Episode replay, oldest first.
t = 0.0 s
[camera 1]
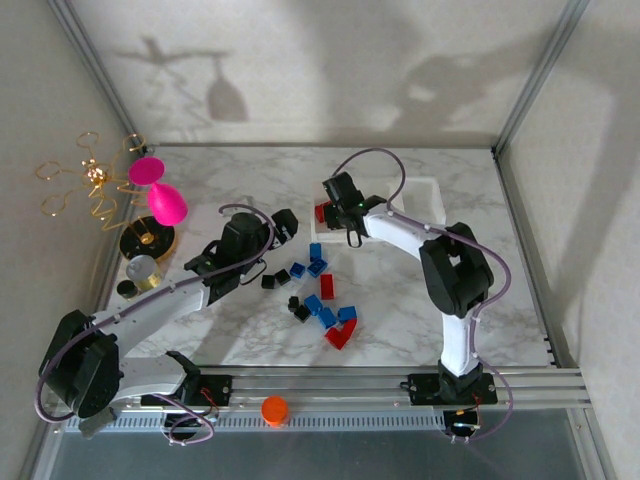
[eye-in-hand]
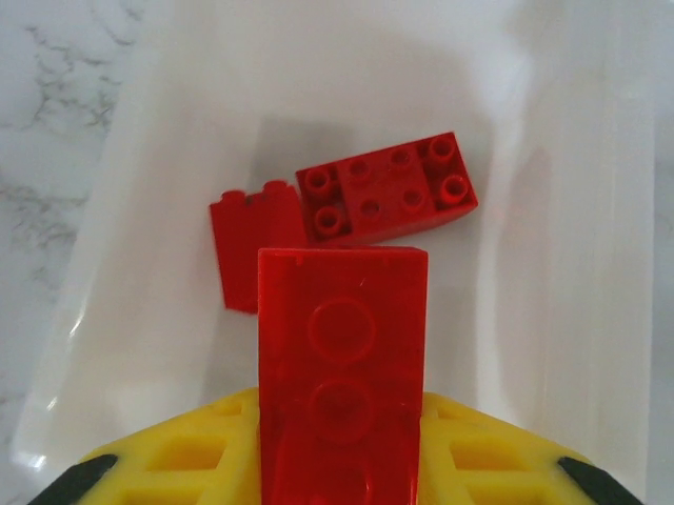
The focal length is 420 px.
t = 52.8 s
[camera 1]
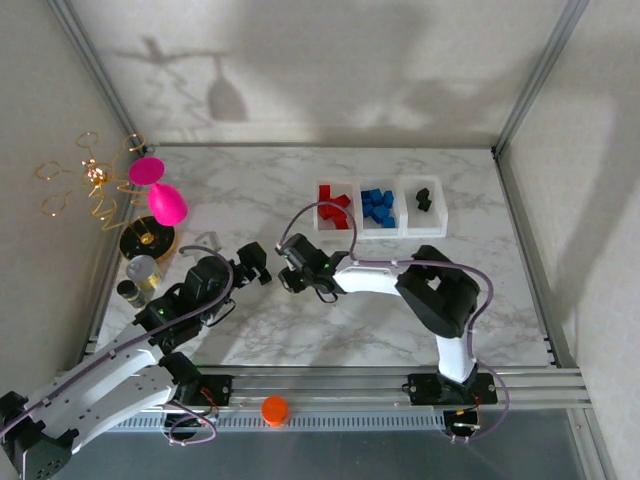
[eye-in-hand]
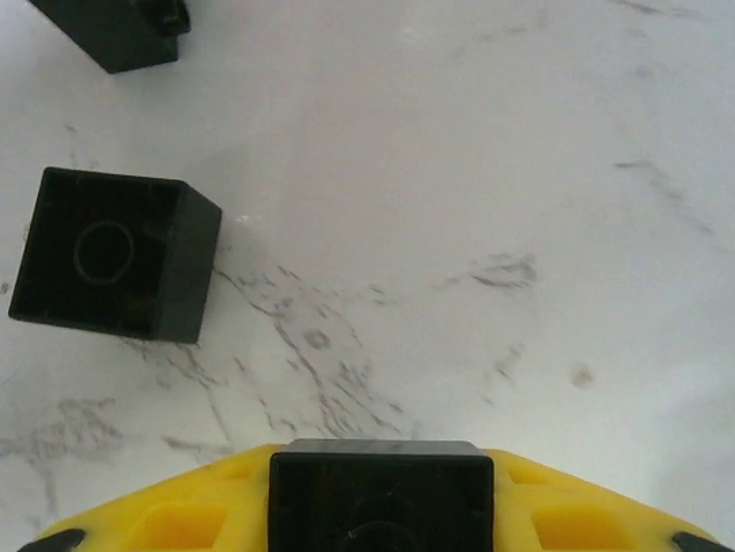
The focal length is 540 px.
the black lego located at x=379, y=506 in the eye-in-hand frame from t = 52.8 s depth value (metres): 0.074
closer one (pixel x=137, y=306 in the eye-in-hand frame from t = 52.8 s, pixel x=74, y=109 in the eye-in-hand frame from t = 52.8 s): pixel x=137, y=306 in the eye-in-hand frame from t = 52.8 s
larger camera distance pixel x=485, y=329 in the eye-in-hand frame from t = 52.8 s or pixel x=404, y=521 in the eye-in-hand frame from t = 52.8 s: pixel x=485, y=329 in the eye-in-hand frame from t = 52.8 s
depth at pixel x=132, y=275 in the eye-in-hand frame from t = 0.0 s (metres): 0.179
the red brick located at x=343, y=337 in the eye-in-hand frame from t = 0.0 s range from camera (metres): 0.073
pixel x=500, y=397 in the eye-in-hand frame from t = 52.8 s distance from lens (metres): 0.113
